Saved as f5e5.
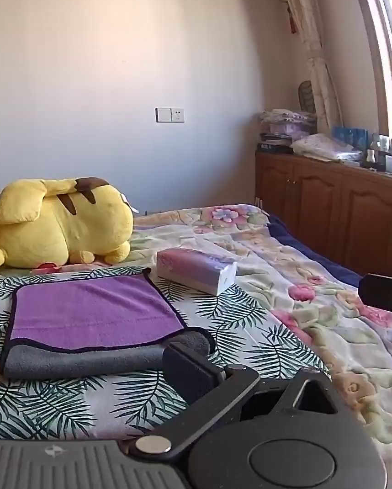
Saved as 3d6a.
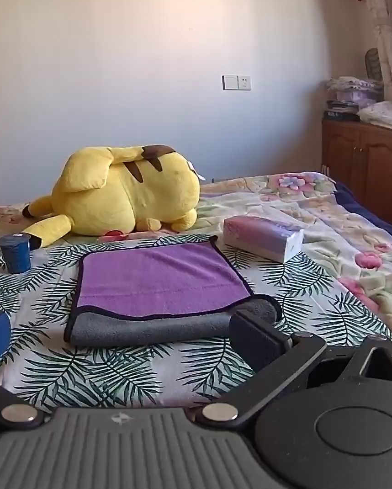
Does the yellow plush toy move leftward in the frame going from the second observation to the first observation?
Yes
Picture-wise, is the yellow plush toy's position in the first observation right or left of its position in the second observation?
Left
